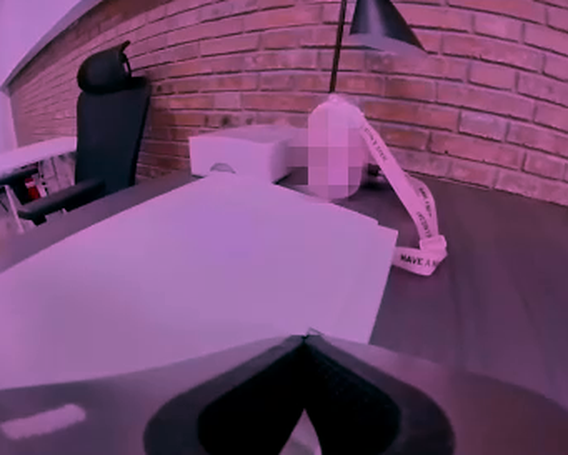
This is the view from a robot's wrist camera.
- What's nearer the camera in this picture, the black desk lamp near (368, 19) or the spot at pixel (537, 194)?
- Pretty sure it's the black desk lamp near (368, 19).
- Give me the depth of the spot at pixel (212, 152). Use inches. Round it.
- I'd estimate 20 in.
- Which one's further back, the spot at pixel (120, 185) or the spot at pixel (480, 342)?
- The spot at pixel (120, 185) is the farther one.
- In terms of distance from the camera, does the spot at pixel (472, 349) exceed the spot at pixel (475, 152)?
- nope
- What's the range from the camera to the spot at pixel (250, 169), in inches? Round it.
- It's 19 in away.
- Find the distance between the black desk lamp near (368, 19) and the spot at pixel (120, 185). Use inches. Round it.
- They're about 36 in apart.
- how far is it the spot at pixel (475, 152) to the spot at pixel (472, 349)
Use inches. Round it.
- About 21 in apart.
